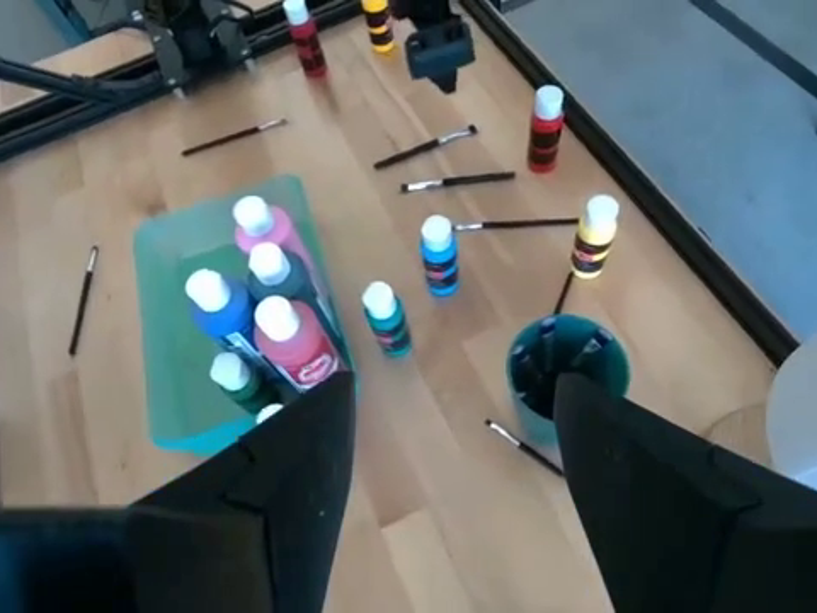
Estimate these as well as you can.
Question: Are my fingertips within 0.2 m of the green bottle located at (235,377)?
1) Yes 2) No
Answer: 2

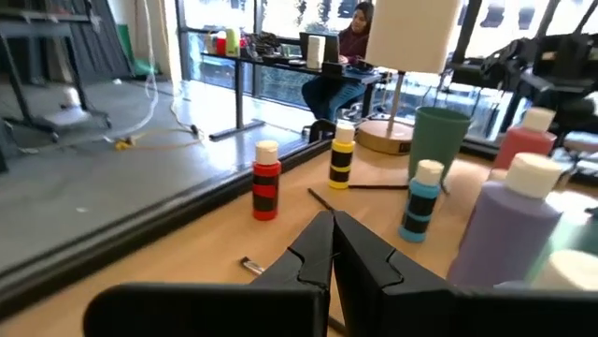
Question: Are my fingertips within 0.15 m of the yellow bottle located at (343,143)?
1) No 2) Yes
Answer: 1

